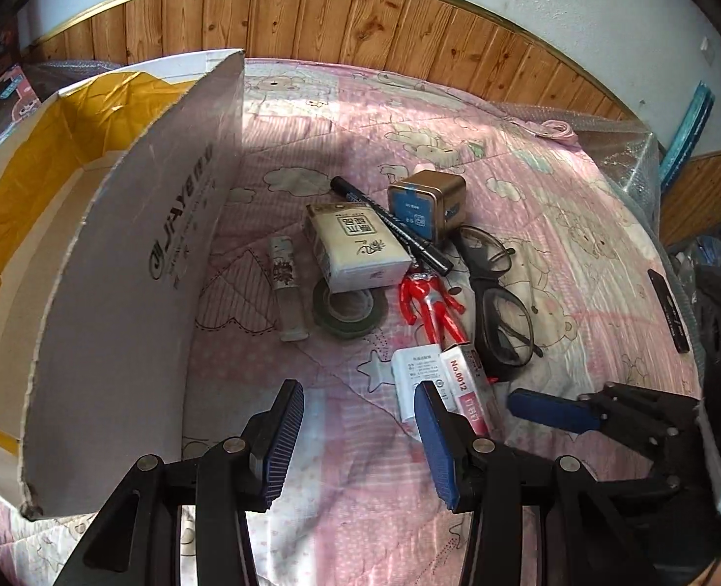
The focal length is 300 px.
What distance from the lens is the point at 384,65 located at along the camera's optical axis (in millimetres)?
478

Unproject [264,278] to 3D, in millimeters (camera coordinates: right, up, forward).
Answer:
(-68, 11, 207)

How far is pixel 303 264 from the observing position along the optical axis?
219mm

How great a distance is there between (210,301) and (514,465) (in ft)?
0.64

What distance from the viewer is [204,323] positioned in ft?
0.59

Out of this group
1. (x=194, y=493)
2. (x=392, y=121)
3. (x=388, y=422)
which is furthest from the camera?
(x=392, y=121)

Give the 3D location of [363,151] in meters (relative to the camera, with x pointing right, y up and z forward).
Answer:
(0.004, 0.163, 0.321)

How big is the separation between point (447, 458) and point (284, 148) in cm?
32.2

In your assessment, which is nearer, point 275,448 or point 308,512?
point 275,448

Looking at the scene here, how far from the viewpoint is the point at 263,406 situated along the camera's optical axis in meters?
0.16

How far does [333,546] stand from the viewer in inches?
4.79

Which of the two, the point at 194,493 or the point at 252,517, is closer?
the point at 194,493

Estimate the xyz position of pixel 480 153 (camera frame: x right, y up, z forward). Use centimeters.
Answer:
(18.0, 21.1, 39.4)

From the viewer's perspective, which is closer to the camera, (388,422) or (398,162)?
(388,422)

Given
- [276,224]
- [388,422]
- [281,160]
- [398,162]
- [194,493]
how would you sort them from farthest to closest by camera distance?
[398,162]
[281,160]
[276,224]
[388,422]
[194,493]

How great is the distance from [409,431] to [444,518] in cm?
6.2

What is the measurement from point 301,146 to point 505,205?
0.25 meters

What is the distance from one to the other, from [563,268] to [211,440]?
37.4 cm

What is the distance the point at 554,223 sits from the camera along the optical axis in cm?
34.3

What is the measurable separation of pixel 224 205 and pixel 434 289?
186 millimetres

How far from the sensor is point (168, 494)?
5.8 centimetres

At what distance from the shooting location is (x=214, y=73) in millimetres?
137

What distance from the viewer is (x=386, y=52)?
45.3 cm
